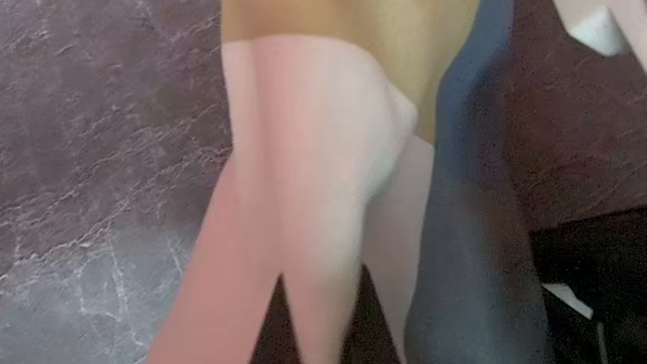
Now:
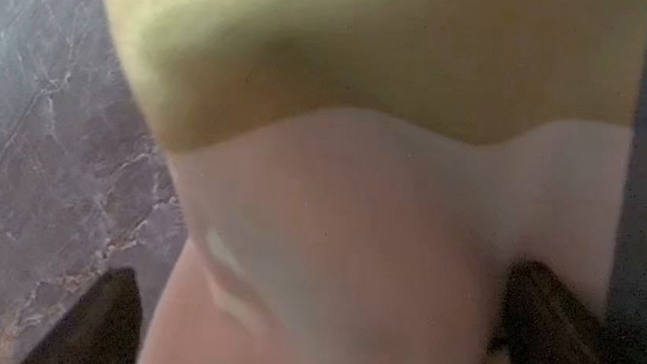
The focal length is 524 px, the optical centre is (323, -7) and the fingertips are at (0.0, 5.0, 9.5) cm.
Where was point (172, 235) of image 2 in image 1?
[31, 282]
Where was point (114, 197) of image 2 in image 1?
out of view
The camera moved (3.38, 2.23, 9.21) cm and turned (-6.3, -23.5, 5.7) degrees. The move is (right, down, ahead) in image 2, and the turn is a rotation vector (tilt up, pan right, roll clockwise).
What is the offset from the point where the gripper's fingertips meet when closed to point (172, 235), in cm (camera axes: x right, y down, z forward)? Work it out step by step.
Same point in image 1: (31, 282)
Lens distortion: small
With the camera's turn undone = (31, 282) rotated by (6.3, 23.5, -5.7) degrees = (300, 197)
Parallax in x = 300 - 172 = 128 px
Pixels from centre = 300 - 323 = -23 px
Depth = (focal length × move right - pixels from centre × move ahead) / parallax = (524 × 3.38 - (-23) × 9.21) / 128 = (1771.12 - (-211.83)) / 128 = 1982.95 / 128 = 15.5 cm
Right of the camera ≈ -4.5 cm
Down from the camera ≈ 6.7 cm
Offset = (right, down, depth) - fingertips = (-4.5, 6.7, 15.5) - (0.0, 5.0, 9.5) = (-4.5, 1.7, 6.0) cm
Between the fingers? no
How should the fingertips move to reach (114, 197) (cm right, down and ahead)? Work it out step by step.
Same point in image 1: out of view, so can't triangulate
Depth by eye ≈ 17.3 cm
Right of the camera ≈ -6.9 cm
Down from the camera ≈ 6.3 cm
Offset = (right, down, depth) - fingertips = (-6.9, 6.3, 17.3) - (0.0, 5.0, 9.5) = (-6.9, 1.3, 7.8) cm
Between the fingers? no
